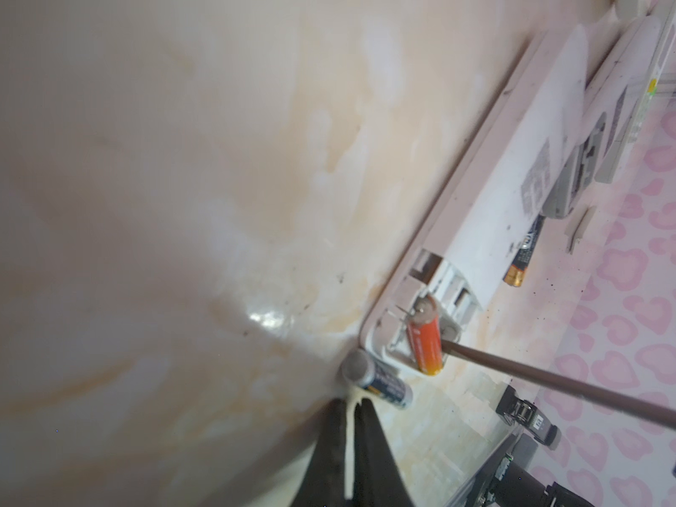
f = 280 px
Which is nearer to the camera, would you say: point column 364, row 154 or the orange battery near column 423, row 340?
Point column 364, row 154 sits closer.
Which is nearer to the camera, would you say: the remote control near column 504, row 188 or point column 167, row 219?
Point column 167, row 219 sits closer.
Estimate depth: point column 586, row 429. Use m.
It's about 0.604 m away.
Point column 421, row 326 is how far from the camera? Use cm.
I'd say 8.7 cm.
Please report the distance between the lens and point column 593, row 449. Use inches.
Depth: 23.3 in.
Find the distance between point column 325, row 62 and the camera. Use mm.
Around 55 mm.
